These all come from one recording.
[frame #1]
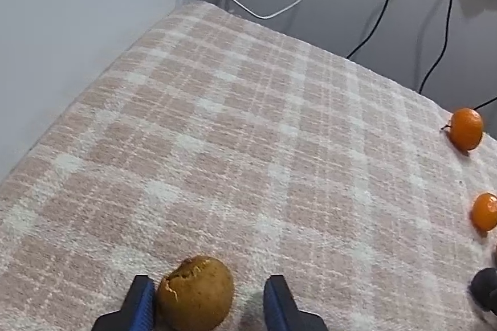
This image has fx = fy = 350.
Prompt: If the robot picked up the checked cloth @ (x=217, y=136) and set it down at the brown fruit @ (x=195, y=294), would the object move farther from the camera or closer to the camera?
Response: Closer

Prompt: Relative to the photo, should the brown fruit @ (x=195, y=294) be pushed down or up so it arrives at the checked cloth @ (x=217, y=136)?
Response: Up

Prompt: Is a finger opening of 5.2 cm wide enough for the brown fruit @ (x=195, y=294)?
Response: Yes

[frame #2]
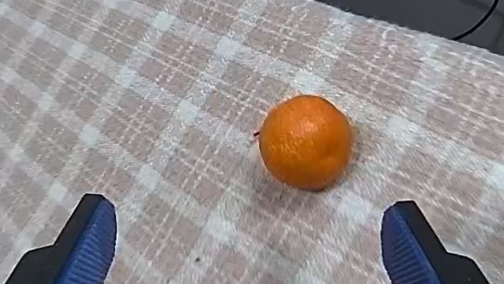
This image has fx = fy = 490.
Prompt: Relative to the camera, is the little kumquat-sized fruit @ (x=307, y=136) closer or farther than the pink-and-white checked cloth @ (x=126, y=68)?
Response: Closer

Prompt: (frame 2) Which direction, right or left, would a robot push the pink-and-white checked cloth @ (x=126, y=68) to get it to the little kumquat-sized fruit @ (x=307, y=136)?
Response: Right

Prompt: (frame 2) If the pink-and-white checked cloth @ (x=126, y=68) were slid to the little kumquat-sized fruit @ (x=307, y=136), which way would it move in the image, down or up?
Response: Down

